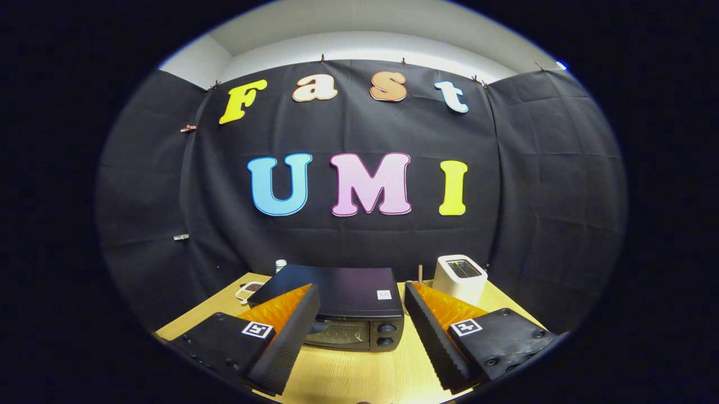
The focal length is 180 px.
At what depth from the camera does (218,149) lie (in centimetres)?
74.3

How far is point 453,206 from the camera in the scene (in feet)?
2.850

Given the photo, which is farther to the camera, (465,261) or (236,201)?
(236,201)

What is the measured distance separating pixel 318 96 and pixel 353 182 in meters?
0.569

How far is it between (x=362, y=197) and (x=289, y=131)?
1.720ft

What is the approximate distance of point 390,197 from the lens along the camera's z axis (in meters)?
0.841

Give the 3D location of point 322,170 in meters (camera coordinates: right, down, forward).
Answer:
(-0.190, -0.205, 0.809)

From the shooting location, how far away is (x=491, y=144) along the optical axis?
0.854 m

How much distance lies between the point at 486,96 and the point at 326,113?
3.534 feet

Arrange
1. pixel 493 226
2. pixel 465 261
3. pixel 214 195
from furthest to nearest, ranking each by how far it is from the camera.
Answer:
pixel 493 226
pixel 214 195
pixel 465 261

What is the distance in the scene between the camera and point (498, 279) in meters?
0.847

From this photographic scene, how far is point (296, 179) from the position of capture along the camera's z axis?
0.803 meters

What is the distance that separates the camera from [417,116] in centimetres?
80.9

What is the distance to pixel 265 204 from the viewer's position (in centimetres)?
80.1

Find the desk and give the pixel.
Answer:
(359, 376)

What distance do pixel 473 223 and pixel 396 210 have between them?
0.459 metres

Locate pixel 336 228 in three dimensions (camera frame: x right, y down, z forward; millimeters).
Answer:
(-130, 102, 838)

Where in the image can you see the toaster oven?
(337, 309)

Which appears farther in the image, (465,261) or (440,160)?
(440,160)
